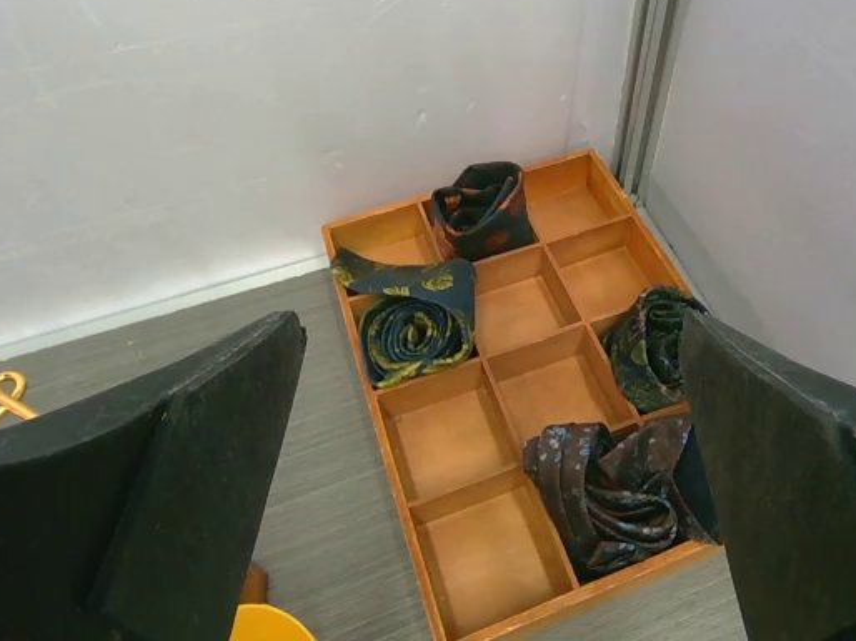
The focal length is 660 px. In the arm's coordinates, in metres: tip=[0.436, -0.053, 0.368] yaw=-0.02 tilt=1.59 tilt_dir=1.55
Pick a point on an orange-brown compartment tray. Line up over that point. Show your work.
Orange-brown compartment tray: at (455, 437)
Going straight down, the gripper lands at: (512, 620)
Error right in the picture ≈ -0.043 m
Error up in the picture ≈ 0.132 m
Picture right, in the arm's axes = (cos(yaw), sin(yaw)) = (cos(-0.02), sin(-0.02)) = (1.000, -0.020)
Picture up, in the arm's axes = (-sin(yaw), cos(yaw)) = (0.020, 1.000)
Move = error right × picture right + error up × picture up = -0.043 × (1.000, -0.020) + 0.132 × (0.020, 1.000) = (-0.040, 0.133) m
Target = tip + move = (0.436, -0.053) + (-0.040, 0.133) = (0.396, 0.080) m
Distance to move = √((-0.040)² + 0.133²) = 0.139 m
Already lined up (within 0.02 m)? 0.139 ≥ 0.02, so no
